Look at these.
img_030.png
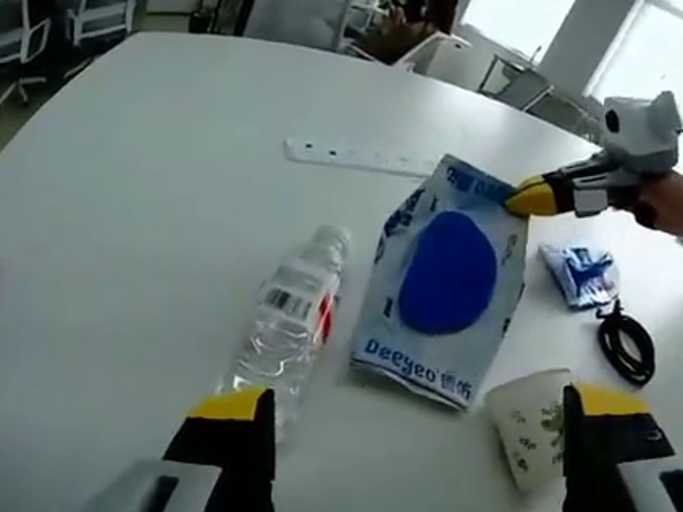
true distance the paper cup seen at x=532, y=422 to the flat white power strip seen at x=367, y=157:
388 millimetres
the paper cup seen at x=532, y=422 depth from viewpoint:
184 millimetres
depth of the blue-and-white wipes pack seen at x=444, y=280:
268 millimetres
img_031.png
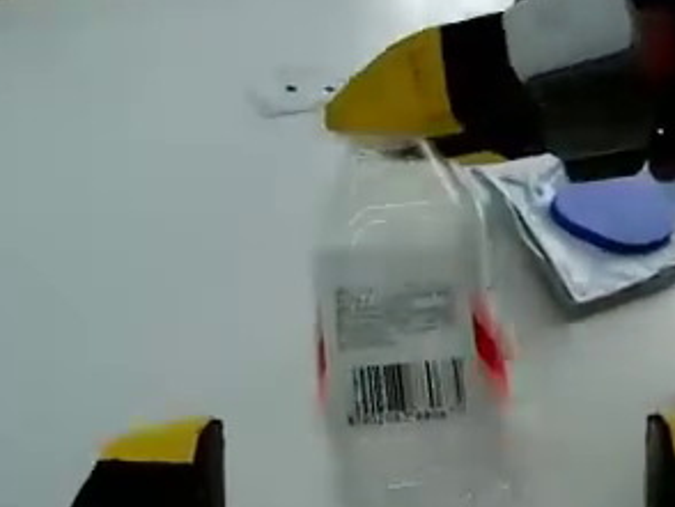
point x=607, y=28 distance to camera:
84 millimetres
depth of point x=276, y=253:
265 millimetres
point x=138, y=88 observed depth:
392 millimetres
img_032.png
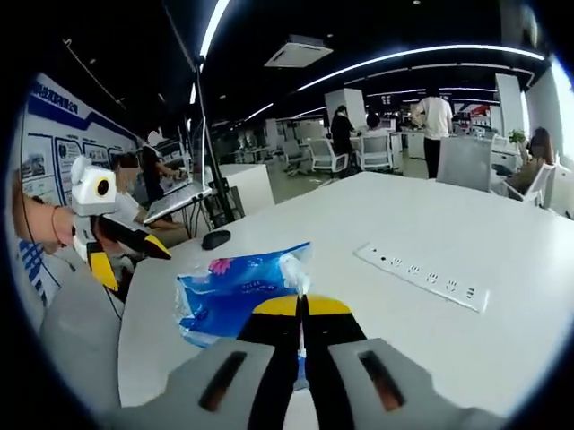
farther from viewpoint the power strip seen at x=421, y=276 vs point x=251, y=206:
point x=251, y=206
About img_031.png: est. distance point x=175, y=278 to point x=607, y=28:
225 millimetres
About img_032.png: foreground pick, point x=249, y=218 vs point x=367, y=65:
point x=249, y=218
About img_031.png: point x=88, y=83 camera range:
395 millimetres
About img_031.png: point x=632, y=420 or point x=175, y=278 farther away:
point x=175, y=278
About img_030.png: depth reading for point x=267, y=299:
205 millimetres
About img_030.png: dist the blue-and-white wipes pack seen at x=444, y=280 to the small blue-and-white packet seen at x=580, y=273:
251 millimetres
